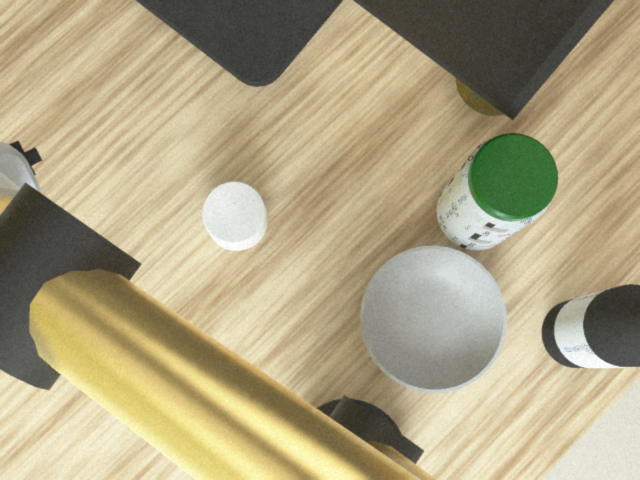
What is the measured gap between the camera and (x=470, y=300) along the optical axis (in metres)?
0.770

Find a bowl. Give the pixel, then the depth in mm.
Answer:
(433, 319), 770 mm

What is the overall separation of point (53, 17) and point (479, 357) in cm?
49.1

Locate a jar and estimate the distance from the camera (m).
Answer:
[497,191], 0.639 m

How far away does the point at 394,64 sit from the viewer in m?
0.809

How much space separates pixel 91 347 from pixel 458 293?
1.430ft

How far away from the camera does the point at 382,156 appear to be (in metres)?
0.795

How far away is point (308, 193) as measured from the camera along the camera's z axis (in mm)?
788

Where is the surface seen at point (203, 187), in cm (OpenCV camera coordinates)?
(-10.4, -4.7, 78.7)

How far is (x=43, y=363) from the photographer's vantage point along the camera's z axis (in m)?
0.428

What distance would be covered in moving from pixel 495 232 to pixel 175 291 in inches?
11.13

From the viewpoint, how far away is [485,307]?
0.762 m

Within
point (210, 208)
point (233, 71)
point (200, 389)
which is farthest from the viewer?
point (233, 71)

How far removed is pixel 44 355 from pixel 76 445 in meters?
0.359

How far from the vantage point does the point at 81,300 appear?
16.21 inches

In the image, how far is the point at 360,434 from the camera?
0.624 metres

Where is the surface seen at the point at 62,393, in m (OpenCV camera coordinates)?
(-0.222, 0.132, 0.757)

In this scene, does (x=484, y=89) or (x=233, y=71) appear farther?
(x=233, y=71)

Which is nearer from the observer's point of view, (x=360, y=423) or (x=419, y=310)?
(x=360, y=423)
